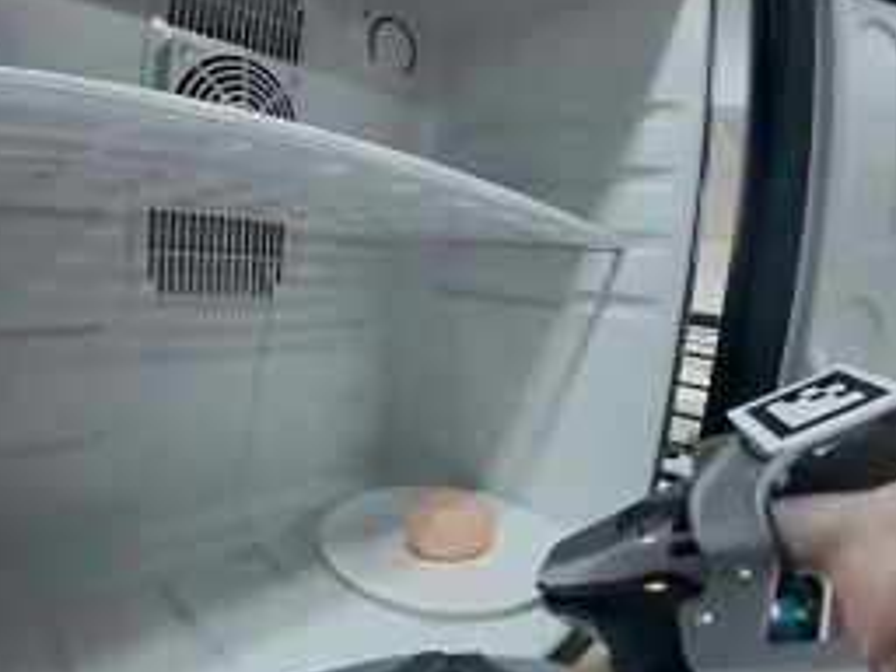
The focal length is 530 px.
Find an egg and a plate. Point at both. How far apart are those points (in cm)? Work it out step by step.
Egg: at (453, 526), depth: about 31.3 cm
Plate: at (393, 561), depth: about 30.4 cm
Difference in the image plane: about 4.0 cm
Depth difference = 31.3 - 30.4 = 0.9 cm
Straight-line distance = sqrt(difference in the image plane^2 + depth difference^2) = sqrt(4.0^2 + 0.9^2) = 4.1 cm
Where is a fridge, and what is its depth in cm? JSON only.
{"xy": [5, 421], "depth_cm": 22.4}
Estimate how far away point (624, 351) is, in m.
0.323
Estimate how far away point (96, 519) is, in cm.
26.9
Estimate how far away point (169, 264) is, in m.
0.276
